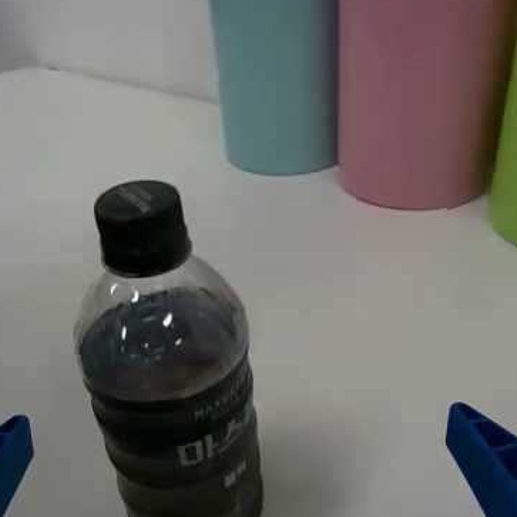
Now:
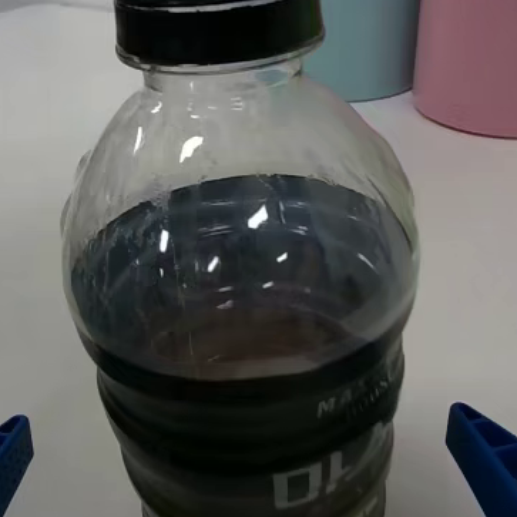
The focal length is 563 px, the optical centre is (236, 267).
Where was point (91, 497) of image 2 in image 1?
[85, 481]
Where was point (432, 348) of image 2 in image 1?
[318, 377]
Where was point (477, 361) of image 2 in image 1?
[347, 385]
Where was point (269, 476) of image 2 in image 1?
[175, 448]
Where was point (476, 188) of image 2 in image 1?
[372, 253]
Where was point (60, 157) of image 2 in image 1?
[54, 225]
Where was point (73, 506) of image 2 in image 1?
[73, 487]
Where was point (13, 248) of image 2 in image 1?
[21, 305]
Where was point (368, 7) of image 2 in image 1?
[297, 104]
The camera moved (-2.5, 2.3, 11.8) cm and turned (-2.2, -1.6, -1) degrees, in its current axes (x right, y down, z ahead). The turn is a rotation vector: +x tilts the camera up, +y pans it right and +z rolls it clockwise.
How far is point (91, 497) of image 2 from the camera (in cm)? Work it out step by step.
In image 1: (85, 481)
Lens distortion: small
Without the rotation = (85, 481) rotated by (2.2, 1.6, 1) degrees = (100, 453)
Shift in y = 453 - 497 = -44 px
Pixels from centre = 453 - 267 = 186 px
Depth = (focal length * move down - pixels from centre * move ahead) / shift = (563 * 2.3 - 186 * 11.8) / (-44) = (1294.9 - 2194.8) / (-44) = -899.9 / (-44) = 20.5 cm
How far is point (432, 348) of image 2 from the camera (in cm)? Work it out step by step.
In image 1: (318, 377)
Lens distortion: small
Without the rotation = (318, 377) rotated by (2.2, 1.6, 1) degrees = (332, 357)
Shift in x = 332 - 432 = -100 px
Pixels from centre = 332 - 236 = 96 px
Depth = (focal length * move right - pixels from centre * move ahead) / shift = (563 * (-2.5) - 96 * 11.8) / (-100) = (-1407.5 - 1132.8) / (-100) = -2540.3 / (-100) = 25.4 cm
